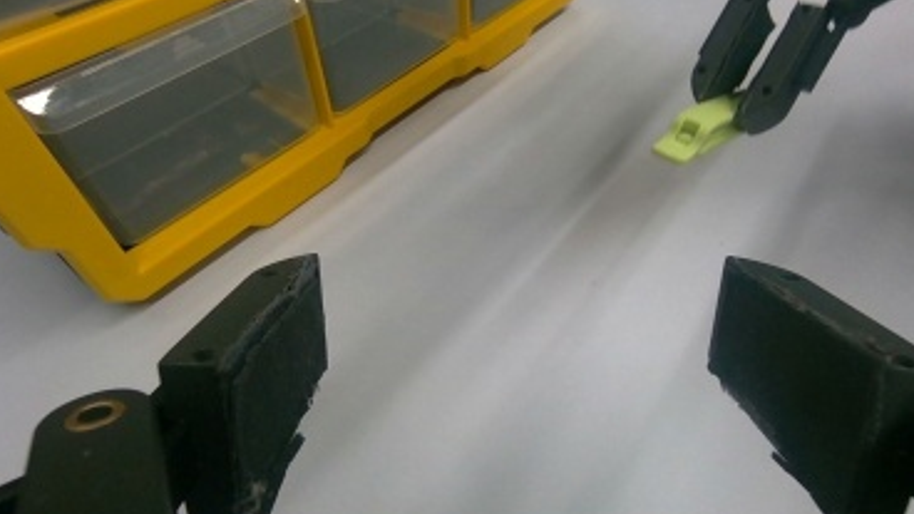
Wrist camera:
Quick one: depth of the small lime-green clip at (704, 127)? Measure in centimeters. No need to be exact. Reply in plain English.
The small lime-green clip at (704, 127) has a depth from the camera of 18 cm.
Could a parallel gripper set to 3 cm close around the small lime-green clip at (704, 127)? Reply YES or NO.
YES
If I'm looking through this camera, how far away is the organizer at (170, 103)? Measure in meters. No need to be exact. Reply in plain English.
In this image, the depth of the organizer at (170, 103) is roughly 0.22 m.
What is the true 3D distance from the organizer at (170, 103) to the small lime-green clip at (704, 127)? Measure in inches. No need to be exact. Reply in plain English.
Taking depth into account, the organizer at (170, 103) and the small lime-green clip at (704, 127) are 8 in apart.
